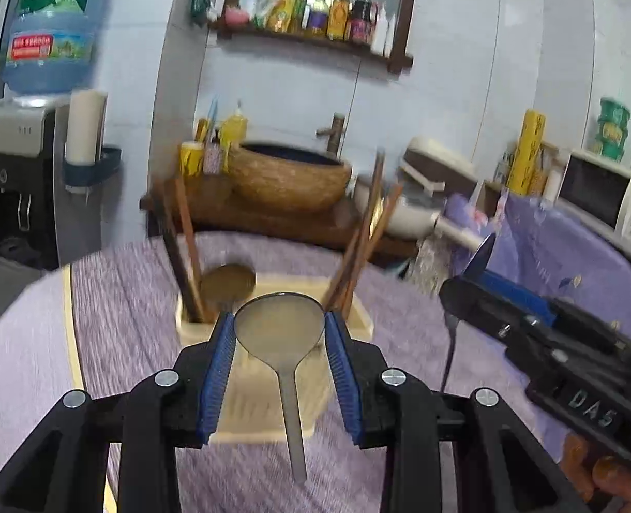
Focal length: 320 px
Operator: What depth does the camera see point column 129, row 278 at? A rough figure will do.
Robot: roughly 17 inches
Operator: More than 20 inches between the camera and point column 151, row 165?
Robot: yes
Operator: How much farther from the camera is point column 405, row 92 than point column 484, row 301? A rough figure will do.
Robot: roughly 39 inches
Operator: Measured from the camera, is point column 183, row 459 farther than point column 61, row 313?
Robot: no
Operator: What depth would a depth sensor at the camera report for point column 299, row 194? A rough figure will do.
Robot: roughly 33 inches
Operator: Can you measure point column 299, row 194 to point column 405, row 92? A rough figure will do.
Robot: roughly 27 inches
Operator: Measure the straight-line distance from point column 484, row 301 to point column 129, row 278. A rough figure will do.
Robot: roughly 19 inches
